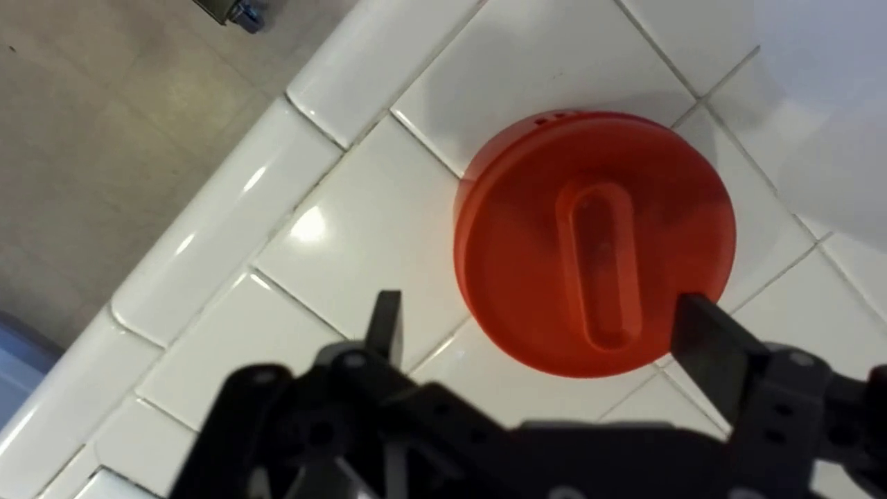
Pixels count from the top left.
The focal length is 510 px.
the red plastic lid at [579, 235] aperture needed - 0.12 m
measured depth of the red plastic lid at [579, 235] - 0.20 m
